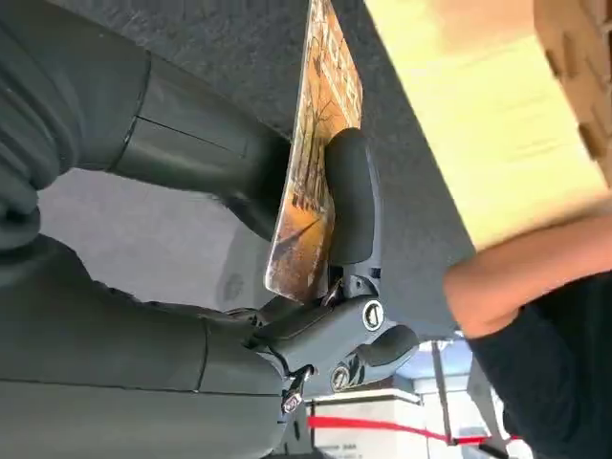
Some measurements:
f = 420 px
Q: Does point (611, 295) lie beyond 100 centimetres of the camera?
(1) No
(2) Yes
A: (1)
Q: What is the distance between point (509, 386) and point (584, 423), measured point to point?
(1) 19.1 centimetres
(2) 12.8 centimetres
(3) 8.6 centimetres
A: (2)
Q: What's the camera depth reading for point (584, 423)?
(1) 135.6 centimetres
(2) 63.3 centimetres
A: (2)
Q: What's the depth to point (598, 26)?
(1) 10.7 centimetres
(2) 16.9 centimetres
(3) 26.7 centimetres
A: (2)
